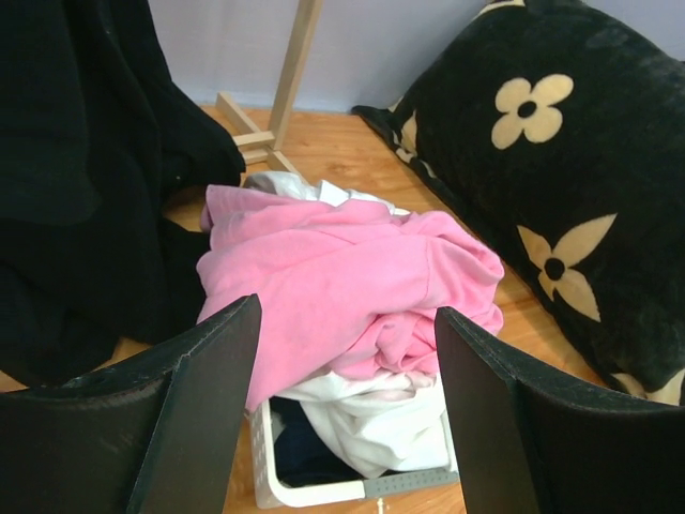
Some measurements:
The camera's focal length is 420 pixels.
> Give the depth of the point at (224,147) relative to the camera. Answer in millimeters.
The depth is 419 millimeters.
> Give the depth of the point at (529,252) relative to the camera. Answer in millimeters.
The depth is 600 millimeters.
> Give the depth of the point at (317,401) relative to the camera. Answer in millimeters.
The depth is 316 millimeters.
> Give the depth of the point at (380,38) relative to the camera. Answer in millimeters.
The depth is 735 millimeters.
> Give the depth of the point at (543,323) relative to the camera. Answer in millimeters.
The depth is 602 millimeters.
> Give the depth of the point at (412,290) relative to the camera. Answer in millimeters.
The depth is 288 millimeters.
